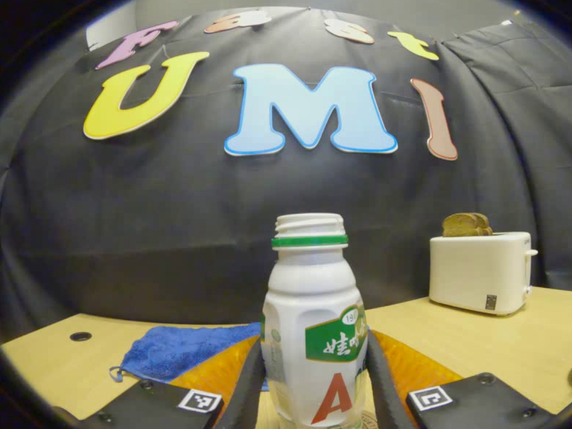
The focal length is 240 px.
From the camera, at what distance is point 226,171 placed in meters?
0.458

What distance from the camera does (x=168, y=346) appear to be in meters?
0.260

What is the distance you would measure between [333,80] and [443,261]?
58.5 centimetres

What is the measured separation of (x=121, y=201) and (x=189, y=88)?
0.339 m

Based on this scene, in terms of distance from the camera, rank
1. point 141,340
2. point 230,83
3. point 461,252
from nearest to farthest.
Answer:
point 141,340
point 461,252
point 230,83

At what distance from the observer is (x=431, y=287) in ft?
1.570

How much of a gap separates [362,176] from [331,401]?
0.488 meters

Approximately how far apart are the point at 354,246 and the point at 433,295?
257mm

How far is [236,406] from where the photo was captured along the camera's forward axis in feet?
0.187

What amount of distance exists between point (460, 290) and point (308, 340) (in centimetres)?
48.5

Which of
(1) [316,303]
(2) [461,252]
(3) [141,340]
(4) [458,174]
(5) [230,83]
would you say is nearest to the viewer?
(1) [316,303]

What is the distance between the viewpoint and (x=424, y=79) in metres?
0.622

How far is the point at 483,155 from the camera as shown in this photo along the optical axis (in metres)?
0.634

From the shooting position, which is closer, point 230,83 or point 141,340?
point 141,340

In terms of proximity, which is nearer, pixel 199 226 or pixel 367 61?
pixel 199 226

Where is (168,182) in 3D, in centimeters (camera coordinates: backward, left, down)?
(-44.4, 24.4, -7.8)

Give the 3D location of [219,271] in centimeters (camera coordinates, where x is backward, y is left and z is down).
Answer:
(-44.3, 13.3, 12.3)

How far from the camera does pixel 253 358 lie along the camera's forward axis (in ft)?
0.323

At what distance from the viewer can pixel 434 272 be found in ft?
1.547

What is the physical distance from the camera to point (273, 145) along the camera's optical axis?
0.474m

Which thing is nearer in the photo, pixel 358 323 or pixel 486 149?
pixel 358 323

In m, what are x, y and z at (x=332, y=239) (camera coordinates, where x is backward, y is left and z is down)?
(-0.103, -0.020, 0.013)

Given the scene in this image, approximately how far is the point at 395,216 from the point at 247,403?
1.722 feet
